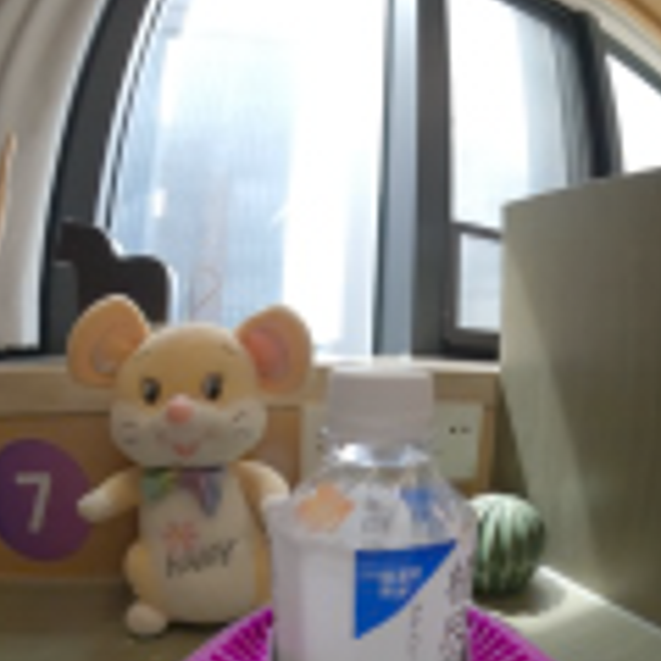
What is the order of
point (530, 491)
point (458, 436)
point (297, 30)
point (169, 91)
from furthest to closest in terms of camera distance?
point (297, 30)
point (169, 91)
point (458, 436)
point (530, 491)

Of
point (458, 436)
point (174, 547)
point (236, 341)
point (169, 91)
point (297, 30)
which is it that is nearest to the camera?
point (174, 547)

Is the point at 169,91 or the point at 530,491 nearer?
the point at 530,491

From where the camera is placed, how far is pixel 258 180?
42.82 inches

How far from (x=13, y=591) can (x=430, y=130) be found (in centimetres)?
119.5

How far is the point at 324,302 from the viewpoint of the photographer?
115.7 centimetres

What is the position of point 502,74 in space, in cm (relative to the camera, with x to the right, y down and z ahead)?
(51.6, -83.7, 131.6)

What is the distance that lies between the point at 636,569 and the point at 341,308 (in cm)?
92.2

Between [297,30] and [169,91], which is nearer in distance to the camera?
[169,91]

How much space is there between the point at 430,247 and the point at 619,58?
1507 mm

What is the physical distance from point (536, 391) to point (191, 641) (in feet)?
1.310

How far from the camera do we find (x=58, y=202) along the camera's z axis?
813mm

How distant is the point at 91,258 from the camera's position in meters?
0.457

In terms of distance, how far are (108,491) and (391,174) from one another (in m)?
1.042

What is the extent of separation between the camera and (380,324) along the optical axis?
3.902ft

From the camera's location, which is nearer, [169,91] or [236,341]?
[236,341]

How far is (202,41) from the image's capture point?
101.6 centimetres

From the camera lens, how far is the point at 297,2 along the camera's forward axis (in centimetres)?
111.7

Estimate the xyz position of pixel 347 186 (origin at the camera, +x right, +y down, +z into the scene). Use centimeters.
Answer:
(3.7, -36.5, 118.3)

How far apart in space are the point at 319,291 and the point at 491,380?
679 millimetres

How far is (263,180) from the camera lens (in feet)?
3.586

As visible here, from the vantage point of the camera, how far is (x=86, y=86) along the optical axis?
0.821m

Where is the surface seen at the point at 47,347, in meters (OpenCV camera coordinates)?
(-0.526, 0.009, 0.794)
